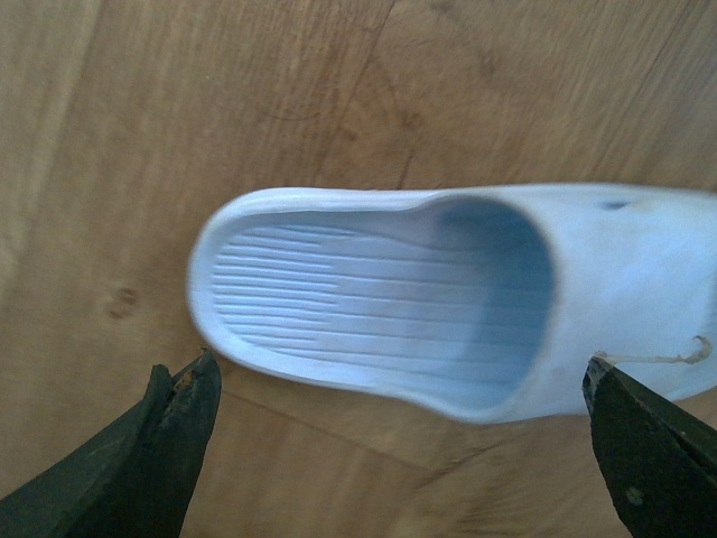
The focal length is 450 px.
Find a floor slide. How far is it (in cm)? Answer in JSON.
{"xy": [381, 296], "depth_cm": 19.2}
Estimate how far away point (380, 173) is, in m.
0.186
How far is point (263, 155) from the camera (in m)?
0.185
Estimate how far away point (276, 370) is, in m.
0.198
